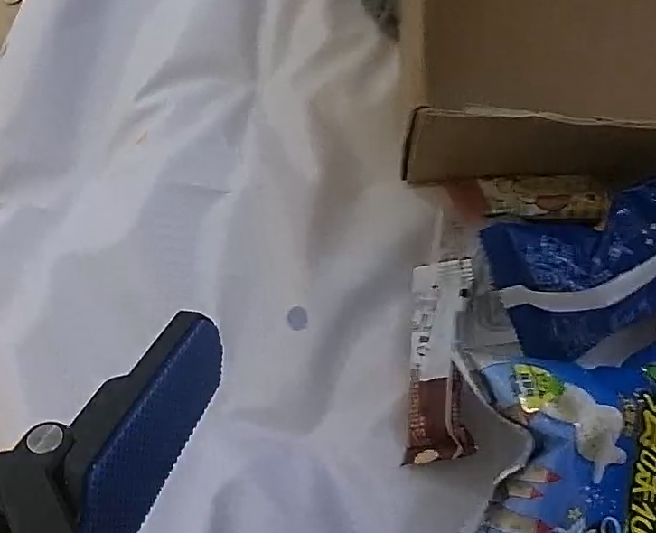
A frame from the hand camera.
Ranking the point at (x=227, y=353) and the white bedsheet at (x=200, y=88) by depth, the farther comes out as the white bedsheet at (x=200, y=88).
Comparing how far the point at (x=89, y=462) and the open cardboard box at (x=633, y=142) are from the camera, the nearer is the point at (x=89, y=462).
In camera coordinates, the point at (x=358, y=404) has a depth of 23.6 cm.
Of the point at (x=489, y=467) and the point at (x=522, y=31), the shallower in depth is the point at (x=489, y=467).
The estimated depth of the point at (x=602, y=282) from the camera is 19.3 cm.
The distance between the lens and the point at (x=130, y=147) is 28.8 cm.
